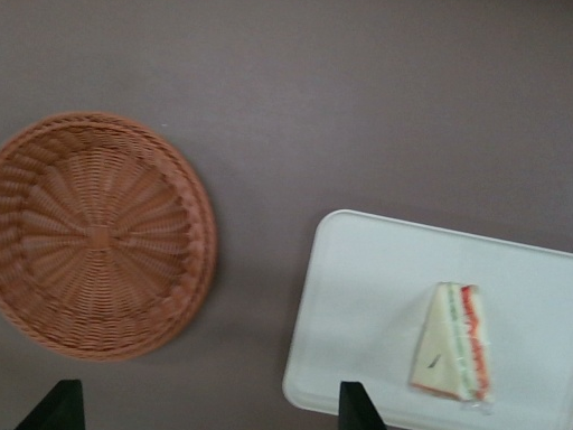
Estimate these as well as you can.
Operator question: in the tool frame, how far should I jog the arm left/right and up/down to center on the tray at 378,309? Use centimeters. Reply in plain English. Aligning the claw with the tray at 378,309 in the tool frame takes 18.2 centimeters right and 9.2 centimeters down.
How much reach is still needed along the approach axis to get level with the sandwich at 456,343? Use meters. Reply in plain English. Counting only the direction the gripper points, the sandwich at 456,343 is ahead of the jaw tips by 0.313 meters.
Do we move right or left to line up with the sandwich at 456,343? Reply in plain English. Relative to my fingers, the sandwich at 456,343 is on my right.
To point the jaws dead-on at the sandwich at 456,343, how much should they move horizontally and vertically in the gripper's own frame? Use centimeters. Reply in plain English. To line the gripper up with the sandwich at 456,343 in its own frame, it should move 25.2 centimeters right and 11.1 centimeters down.
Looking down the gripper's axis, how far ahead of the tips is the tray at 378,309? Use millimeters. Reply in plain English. In the pointing direction, the distance still to close between the jaws and the tray at 378,309 is 377 millimeters.
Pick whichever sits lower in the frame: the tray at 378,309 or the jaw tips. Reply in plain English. In the frame, the jaw tips appear lower than the tray at 378,309.
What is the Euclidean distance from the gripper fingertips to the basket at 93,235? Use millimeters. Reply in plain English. Straight-line range from the fingertips to the basket at 93,235: 425 millimeters.
